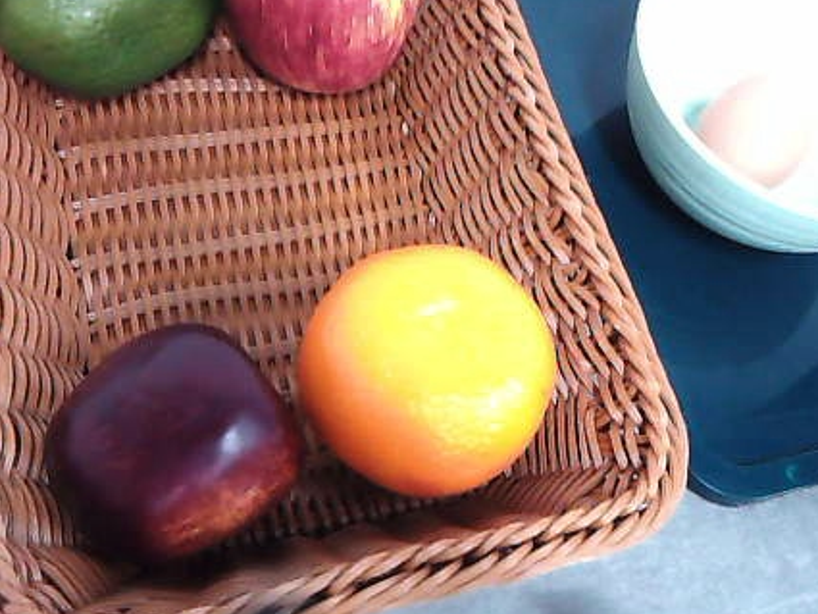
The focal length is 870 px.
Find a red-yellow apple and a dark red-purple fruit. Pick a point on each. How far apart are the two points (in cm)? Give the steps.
Red-yellow apple: pixel (324, 10), depth ≈ 29.0 cm
Dark red-purple fruit: pixel (172, 439), depth ≈ 21.9 cm
Offset across the image ≈ 14.2 cm
Depth offset = 29.0 - 21.9 = 7.1 cm
Total distance = √(offset across the image² + depth offset²) = √(14.2² + 7.1²) = 15.9 cm
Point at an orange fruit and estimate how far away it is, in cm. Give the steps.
Location: (428, 372)
Edges: (337, 280), (517, 459)
Size in pixels = √((517 - 337)² + (459 - 280)²) = 254 px
Real size ≈ 7.4 cm
Depth = focal length × real size / size in pixels = 870 × 7.4 / 254 = 25.3 cm
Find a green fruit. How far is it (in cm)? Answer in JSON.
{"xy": [104, 10], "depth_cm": 28.2}
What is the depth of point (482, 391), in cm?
23.9
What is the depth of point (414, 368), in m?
0.239
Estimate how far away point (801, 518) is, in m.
0.320
